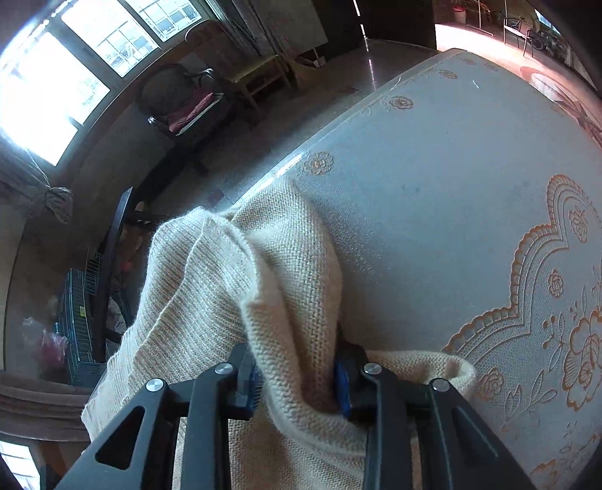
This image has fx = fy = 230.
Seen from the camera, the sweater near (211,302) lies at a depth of 126 mm.
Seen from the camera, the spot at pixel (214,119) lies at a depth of 1293 mm.
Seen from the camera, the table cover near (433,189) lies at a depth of 146 mm.
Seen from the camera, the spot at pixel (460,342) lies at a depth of 111 mm.
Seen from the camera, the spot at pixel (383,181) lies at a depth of 162 mm.
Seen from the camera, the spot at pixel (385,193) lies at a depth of 158 mm.
